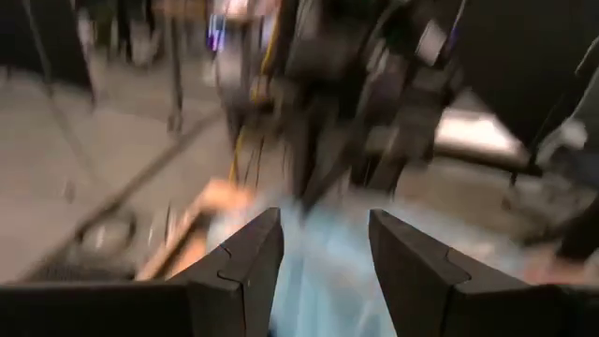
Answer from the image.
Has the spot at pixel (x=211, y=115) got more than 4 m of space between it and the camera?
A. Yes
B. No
B

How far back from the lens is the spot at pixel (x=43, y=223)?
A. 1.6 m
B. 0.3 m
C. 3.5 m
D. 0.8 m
A

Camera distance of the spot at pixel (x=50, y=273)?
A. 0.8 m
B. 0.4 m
A

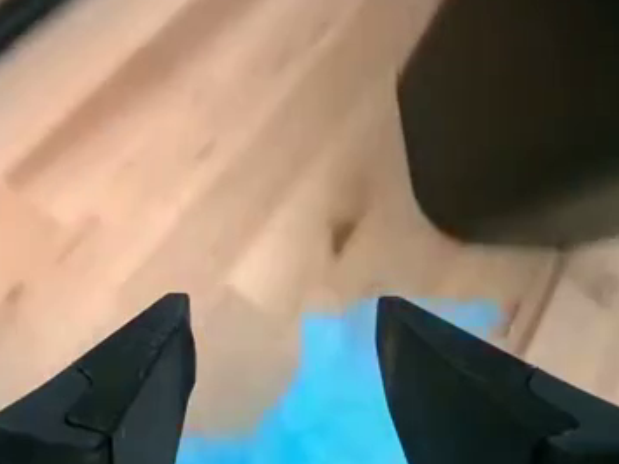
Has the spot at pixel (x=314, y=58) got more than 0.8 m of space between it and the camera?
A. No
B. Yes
A

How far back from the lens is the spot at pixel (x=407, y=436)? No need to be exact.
0.1 m

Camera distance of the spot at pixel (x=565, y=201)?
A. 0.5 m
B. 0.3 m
B

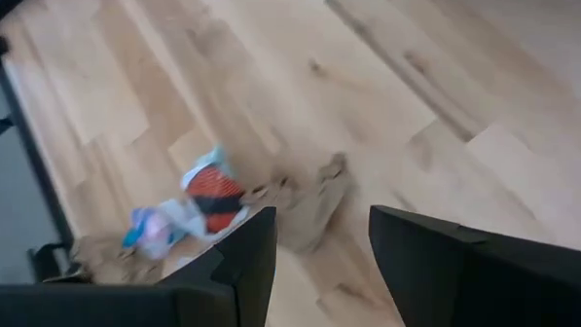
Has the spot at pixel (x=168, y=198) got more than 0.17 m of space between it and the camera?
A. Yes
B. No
A

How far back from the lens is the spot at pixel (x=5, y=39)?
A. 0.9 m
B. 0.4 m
B

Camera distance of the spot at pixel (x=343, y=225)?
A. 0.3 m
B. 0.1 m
A

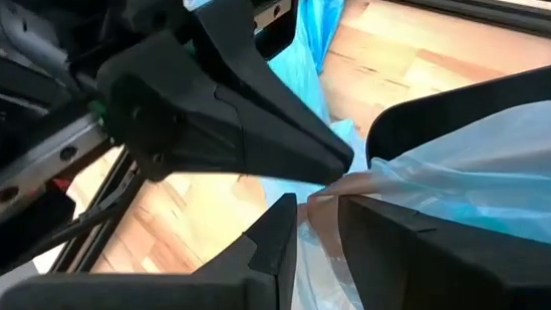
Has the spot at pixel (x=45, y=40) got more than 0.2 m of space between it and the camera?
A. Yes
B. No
B

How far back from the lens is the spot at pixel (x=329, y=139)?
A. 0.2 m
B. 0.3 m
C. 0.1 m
C

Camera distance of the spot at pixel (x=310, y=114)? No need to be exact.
0.1 m

